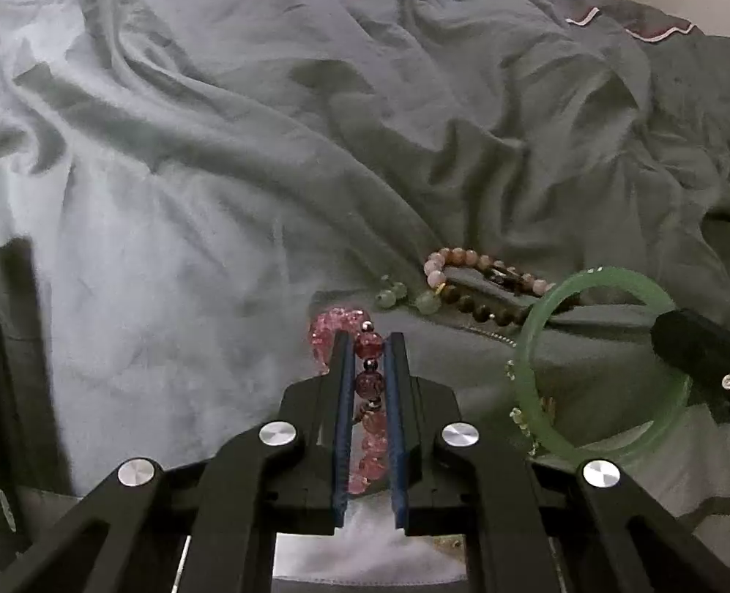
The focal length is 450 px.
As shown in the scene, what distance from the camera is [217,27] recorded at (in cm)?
23.6

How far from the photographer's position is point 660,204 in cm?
20.2

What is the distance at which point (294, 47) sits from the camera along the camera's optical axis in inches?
9.28

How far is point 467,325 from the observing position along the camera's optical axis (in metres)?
0.194

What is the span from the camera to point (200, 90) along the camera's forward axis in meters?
0.210

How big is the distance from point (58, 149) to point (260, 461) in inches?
8.68

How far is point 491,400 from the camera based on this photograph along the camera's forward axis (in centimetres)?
16.9

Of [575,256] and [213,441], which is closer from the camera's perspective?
[213,441]

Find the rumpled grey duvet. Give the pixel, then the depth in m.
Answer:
(302, 107), 0.220 m

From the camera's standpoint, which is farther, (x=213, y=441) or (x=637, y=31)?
(x=637, y=31)

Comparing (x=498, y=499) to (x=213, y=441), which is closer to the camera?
(x=498, y=499)

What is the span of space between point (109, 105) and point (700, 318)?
0.960 feet

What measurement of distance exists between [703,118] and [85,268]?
59.2 centimetres

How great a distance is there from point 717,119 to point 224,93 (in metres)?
0.554

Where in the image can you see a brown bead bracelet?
[485,312]

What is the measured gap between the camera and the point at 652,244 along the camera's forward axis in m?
0.198

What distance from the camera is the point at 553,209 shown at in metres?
0.223

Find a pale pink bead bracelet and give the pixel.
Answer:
[478,264]

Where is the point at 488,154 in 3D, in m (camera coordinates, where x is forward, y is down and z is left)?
(0.229, -0.076, -0.067)

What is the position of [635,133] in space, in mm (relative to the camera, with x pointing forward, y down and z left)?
(226, -94, -166)
